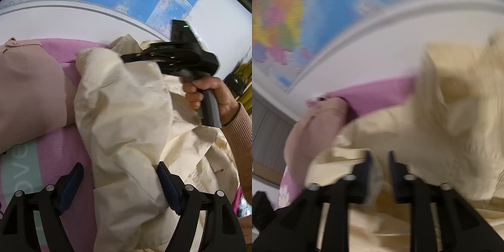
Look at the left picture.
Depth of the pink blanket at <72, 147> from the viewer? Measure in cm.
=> 14.3
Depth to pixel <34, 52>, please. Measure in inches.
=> 5.8
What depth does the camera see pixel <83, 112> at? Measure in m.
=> 0.129
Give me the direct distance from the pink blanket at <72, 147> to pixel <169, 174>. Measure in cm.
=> 12.0
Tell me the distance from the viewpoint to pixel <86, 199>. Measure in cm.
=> 11.2
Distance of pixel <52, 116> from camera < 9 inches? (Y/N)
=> Y
